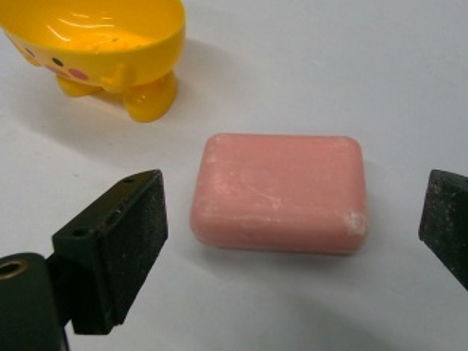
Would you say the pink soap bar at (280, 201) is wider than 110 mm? Nope
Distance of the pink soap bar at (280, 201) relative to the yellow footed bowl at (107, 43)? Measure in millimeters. 169 mm
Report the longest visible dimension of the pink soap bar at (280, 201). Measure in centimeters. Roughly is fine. 7 cm
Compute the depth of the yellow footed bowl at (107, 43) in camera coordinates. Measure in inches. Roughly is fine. 8 in
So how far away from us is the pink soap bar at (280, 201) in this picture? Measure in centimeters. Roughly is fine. 13 cm
